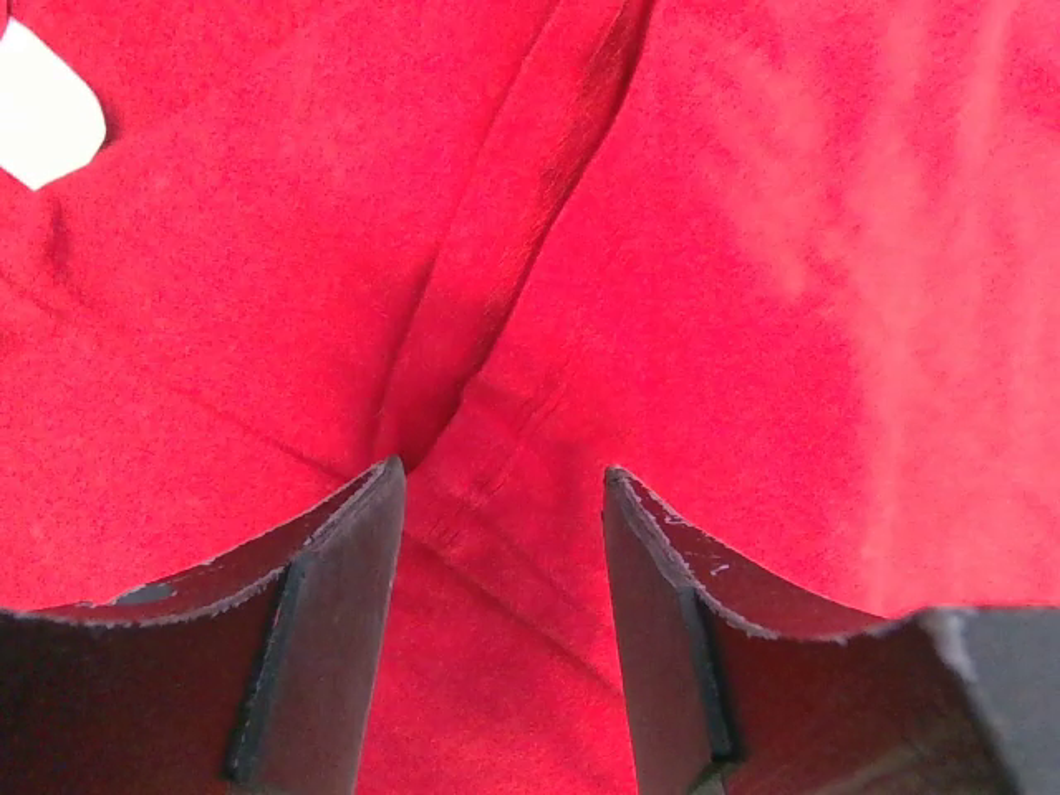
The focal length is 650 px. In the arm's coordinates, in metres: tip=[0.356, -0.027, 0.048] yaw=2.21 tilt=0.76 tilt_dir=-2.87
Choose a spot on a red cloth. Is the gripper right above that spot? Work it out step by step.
Red cloth: at (520, 249)
Going straight down, the gripper lands at: (469, 445)
Error right in the picture: about 0.014 m
Error up in the picture: about 0.053 m
Picture right, in the arm's axes = (cos(yaw), sin(yaw)) = (cos(2.21), sin(2.21)) = (-0.597, 0.803)
Picture up, in the arm's axes = (-sin(yaw), cos(yaw)) = (-0.803, -0.597)
Move = error right * picture right + error up * picture up = 0.014 * (-0.597, 0.803) + 0.053 * (-0.803, -0.597) = (-0.051, -0.020) m
Goal = tip + move = (0.356, -0.027) + (-0.051, -0.020) = (0.305, -0.047) m
Distance to move = sqrt((-0.051)^2 + (-0.020)^2) = 0.055 m
Lined up (within 0.02 m)? 0.055 >= 0.02, so no
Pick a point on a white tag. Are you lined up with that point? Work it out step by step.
White tag: at (53, 128)
Going straight down, the gripper lands at: (469, 445)
Error right in the picture: about -0.091 m
Error up in the picture: about 0.077 m
Picture right, in the arm's axes = (cos(yaw), sin(yaw)) = (cos(2.21), sin(2.21)) = (-0.597, 0.803)
Picture up, in the arm's axes = (-sin(yaw), cos(yaw)) = (-0.803, -0.597)
Move = error right * picture right + error up * picture up = -0.091 * (-0.597, 0.803) + 0.077 * (-0.803, -0.597) = (-0.008, -0.119) m
Goal = tip + move = (0.356, -0.027) + (-0.008, -0.119) = (0.348, -0.146) m
Distance to move = sqrt((-0.008)^2 + (-0.119)^2) = 0.119 m
Lined up (within 0.02 m)? 0.119 >= 0.02, so no
